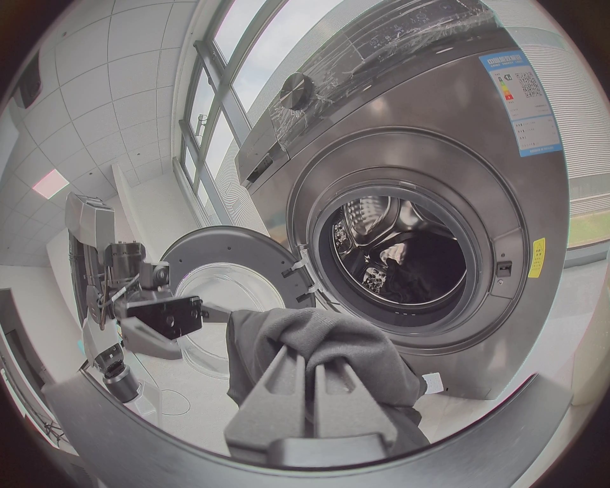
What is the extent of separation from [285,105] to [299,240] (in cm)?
27.8

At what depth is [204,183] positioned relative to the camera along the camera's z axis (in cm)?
225.8

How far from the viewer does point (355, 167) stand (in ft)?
0.713

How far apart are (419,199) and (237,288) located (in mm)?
384

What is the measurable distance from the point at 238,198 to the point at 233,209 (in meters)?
0.325

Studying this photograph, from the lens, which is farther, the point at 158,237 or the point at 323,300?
the point at 158,237

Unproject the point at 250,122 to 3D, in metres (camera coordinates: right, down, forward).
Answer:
(-0.471, -1.049, 1.192)

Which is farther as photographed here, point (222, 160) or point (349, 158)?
point (222, 160)

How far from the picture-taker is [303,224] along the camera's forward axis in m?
0.351

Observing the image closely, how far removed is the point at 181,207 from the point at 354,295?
12.725 ft

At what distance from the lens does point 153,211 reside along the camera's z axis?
8.589 feet

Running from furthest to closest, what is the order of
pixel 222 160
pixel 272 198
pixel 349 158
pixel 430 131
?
1. pixel 222 160
2. pixel 272 198
3. pixel 349 158
4. pixel 430 131

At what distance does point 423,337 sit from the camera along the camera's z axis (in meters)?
0.264

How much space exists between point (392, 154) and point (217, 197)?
106.59 inches

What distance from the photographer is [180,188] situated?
2.964 m

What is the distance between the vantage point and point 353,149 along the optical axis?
7.94 inches

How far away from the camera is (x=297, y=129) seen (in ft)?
0.749

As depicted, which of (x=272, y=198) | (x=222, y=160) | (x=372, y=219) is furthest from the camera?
(x=222, y=160)

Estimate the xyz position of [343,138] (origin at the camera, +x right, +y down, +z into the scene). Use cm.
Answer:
(5.2, -14.4, 19.9)

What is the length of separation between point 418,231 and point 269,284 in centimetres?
45.5

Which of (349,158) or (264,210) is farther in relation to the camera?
(264,210)

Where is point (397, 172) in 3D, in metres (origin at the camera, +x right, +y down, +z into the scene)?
(0.116, -0.091, 0.184)

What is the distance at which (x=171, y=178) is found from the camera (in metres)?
2.864
